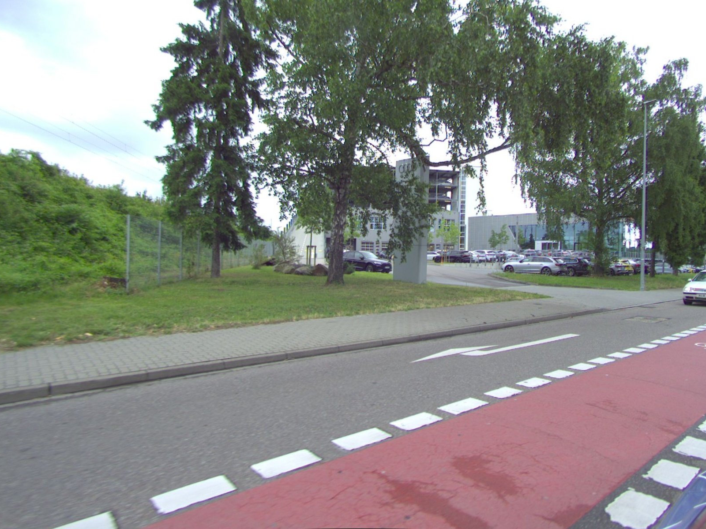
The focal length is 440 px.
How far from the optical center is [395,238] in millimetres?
18625

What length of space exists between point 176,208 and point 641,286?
972 inches

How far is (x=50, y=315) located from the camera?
840 cm

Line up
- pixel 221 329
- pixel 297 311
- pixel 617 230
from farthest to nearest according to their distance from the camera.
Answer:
pixel 617 230 > pixel 297 311 > pixel 221 329

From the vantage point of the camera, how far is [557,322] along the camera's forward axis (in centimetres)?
1127

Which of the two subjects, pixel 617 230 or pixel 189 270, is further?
pixel 617 230

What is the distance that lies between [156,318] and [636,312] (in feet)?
45.8

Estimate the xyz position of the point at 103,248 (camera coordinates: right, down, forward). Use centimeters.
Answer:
(-1220, -76, 2169)

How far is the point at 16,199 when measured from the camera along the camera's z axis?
20.6 meters

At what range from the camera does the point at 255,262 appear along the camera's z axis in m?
25.2

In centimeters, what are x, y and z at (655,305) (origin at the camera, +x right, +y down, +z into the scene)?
(1150, 151, 1646)

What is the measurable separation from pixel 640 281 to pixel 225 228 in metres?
24.5

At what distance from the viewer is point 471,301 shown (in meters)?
14.4

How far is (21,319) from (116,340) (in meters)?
2.46

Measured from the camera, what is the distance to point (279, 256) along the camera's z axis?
2786 cm

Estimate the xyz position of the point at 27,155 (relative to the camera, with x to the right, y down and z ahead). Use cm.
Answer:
(-1961, -632, 2664)

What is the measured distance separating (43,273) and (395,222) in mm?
13859

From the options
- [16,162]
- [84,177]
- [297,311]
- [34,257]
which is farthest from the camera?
[84,177]

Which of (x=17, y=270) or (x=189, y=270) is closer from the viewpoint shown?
(x=17, y=270)

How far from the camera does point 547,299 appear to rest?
15602 mm

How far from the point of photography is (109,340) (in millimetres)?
7089

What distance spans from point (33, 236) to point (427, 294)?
16.3 metres

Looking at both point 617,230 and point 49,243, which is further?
point 617,230
